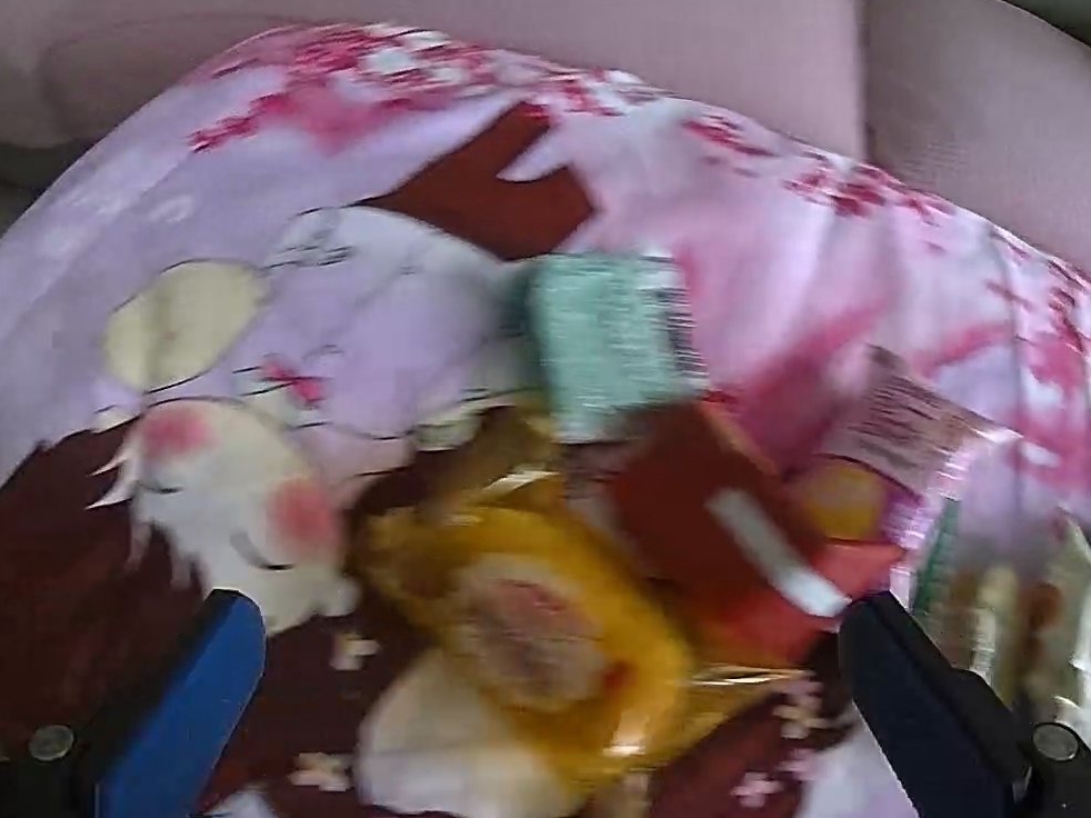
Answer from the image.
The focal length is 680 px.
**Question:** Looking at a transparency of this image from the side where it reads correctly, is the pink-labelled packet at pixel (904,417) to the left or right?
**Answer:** right

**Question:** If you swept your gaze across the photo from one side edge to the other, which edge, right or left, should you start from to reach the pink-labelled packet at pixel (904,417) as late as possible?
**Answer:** left

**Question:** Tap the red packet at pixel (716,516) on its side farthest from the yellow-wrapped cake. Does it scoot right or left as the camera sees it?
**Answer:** left

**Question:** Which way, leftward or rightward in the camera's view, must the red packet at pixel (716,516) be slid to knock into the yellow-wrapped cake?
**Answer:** leftward

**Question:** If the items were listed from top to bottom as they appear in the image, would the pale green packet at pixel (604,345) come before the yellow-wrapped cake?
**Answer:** yes

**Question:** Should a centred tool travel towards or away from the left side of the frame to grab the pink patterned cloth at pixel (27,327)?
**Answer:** towards

